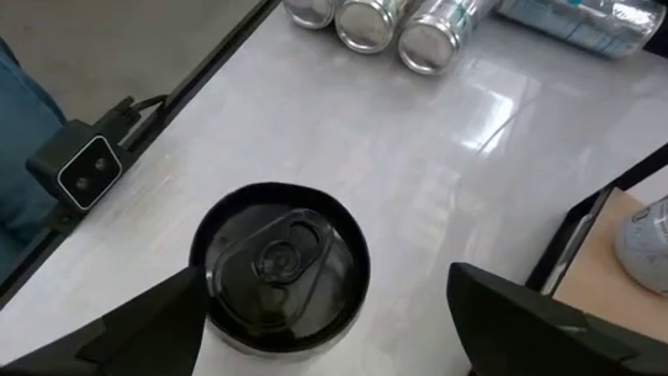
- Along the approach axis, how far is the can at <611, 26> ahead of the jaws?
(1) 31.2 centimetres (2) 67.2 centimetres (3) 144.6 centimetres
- 1
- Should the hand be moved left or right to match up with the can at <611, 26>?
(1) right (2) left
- 1
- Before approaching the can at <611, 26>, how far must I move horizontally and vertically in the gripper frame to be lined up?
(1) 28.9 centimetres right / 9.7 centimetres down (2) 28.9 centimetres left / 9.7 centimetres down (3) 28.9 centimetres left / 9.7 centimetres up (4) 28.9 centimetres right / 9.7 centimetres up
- 4
